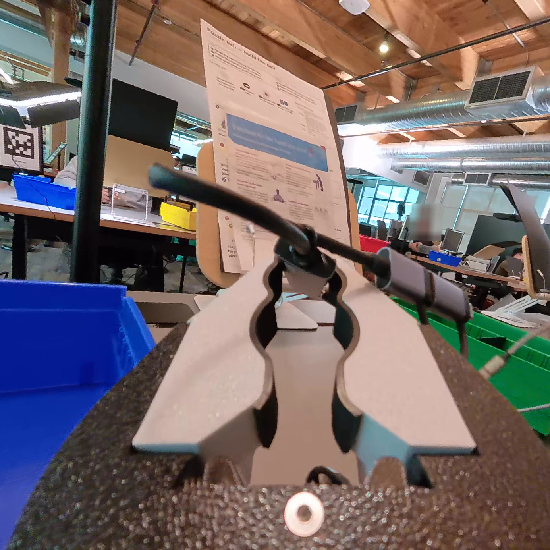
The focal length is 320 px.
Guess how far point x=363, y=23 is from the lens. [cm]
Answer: 424.0
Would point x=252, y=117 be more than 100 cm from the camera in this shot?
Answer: no
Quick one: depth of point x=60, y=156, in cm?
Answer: 472.7
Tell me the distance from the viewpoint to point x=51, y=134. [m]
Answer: 5.388
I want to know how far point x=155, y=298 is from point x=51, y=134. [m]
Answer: 6.058
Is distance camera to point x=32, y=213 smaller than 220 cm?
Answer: yes
